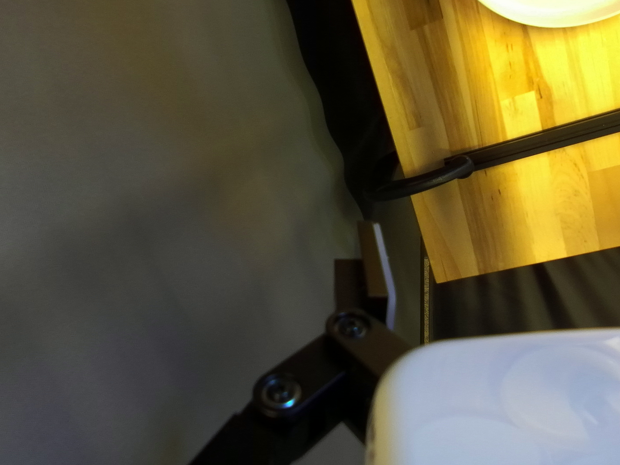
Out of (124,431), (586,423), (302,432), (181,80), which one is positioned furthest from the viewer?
(181,80)

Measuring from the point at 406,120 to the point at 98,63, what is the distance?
32.5 cm

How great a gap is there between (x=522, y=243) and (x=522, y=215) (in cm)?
3.5

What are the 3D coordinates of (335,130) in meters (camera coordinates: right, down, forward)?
(0.031, -0.125, 0.567)

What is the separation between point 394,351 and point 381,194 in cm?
43.0

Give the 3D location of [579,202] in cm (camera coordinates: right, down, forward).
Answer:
(30.1, -3.4, 51.0)

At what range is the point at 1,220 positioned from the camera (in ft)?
0.775

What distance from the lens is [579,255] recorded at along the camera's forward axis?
532 mm

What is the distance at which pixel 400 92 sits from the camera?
0.511m

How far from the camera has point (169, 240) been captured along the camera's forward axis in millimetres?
329

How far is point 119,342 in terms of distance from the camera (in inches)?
10.86

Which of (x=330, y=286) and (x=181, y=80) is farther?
(x=330, y=286)

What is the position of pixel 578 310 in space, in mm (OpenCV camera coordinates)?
(308, 90, 522)

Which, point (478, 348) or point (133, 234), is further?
point (133, 234)

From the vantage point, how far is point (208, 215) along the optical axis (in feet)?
1.213

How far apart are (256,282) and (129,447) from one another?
167 millimetres

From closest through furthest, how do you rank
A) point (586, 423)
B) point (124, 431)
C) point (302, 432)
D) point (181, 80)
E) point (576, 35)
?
point (586, 423) < point (302, 432) < point (124, 431) < point (181, 80) < point (576, 35)

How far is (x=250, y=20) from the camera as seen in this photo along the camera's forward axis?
0.492 metres

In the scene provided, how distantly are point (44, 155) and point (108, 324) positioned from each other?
0.103m

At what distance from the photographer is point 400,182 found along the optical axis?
20.06 inches

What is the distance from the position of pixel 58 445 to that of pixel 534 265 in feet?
1.688

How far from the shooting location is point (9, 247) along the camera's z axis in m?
0.237

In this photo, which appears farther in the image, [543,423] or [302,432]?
[302,432]
